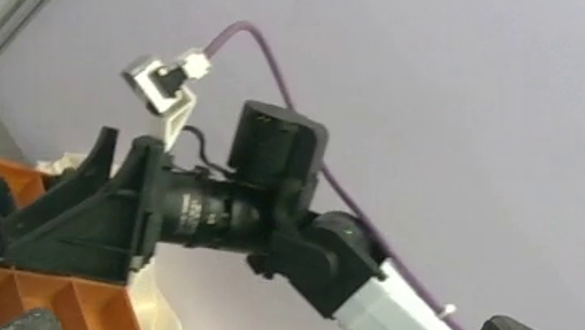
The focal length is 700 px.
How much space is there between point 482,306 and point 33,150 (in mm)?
668

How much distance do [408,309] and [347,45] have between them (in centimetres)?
43.7

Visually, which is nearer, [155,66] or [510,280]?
[155,66]

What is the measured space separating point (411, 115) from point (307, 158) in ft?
1.158

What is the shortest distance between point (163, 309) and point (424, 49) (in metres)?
0.477

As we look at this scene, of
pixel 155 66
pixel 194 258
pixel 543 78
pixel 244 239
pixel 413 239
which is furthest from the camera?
pixel 194 258

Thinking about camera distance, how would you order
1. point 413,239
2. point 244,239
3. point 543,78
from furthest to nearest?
1. point 413,239
2. point 543,78
3. point 244,239

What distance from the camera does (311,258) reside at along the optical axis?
50.9cm

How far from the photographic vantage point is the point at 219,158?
93.5 centimetres

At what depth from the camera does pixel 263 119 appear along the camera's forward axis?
0.524 meters

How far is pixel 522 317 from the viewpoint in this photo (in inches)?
32.40

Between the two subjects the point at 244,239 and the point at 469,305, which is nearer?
the point at 244,239

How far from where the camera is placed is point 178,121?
1.707 feet

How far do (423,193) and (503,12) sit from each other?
0.226m

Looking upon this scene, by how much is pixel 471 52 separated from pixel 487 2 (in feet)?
0.187

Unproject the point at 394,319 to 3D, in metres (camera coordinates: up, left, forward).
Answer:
(-0.116, -0.076, 0.512)

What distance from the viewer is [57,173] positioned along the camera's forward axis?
97.5cm

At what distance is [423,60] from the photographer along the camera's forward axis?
0.843 meters

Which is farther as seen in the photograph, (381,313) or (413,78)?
(413,78)

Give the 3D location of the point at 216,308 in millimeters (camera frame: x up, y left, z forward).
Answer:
(-200, 105, 953)

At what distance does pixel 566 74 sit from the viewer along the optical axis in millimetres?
793

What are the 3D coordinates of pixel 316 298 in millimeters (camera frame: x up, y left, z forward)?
(-101, -18, 520)

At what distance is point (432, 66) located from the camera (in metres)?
0.839
